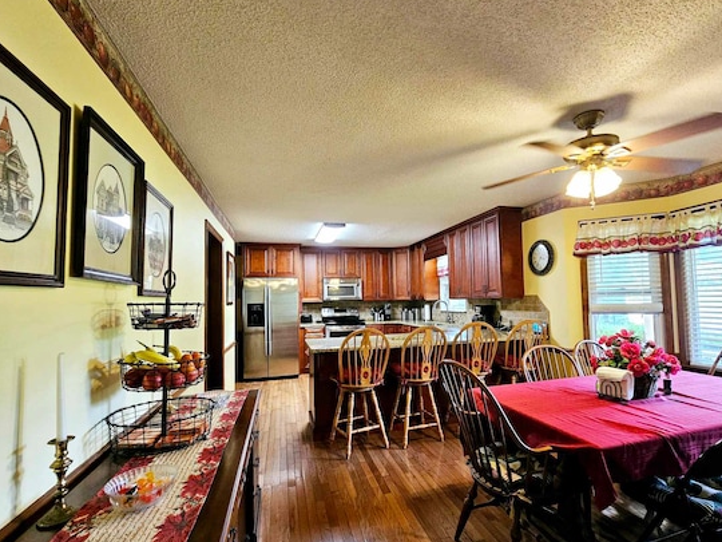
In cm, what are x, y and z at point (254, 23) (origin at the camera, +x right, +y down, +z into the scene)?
(-38, -90, 142)

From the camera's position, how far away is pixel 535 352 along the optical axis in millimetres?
2986

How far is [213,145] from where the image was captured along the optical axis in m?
2.46

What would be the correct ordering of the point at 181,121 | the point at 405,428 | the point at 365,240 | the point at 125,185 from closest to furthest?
the point at 125,185 < the point at 181,121 < the point at 405,428 < the point at 365,240

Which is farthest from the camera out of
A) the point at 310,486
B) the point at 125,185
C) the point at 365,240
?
the point at 365,240

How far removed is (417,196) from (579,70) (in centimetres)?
204

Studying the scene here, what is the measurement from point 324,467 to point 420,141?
245 centimetres

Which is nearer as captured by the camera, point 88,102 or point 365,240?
point 88,102

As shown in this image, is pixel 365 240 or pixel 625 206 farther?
pixel 365 240

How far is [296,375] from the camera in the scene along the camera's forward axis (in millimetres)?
6137

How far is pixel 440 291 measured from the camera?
250 inches

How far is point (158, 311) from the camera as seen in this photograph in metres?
1.92

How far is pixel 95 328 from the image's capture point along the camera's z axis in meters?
1.32

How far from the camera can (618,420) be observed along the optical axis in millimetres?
1628

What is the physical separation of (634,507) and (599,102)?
2323mm

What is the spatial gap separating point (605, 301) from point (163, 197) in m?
3.75

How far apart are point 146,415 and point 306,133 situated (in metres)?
1.68

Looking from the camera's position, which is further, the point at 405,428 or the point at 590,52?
the point at 405,428

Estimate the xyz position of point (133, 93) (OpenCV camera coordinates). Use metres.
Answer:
(-1.00, -0.78, 1.74)

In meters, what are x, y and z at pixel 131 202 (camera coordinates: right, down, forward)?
(-0.96, -0.28, 1.64)

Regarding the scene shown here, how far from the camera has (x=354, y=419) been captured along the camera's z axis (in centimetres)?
334

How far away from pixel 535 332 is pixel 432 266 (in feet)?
9.14

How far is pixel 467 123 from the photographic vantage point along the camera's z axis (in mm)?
2155
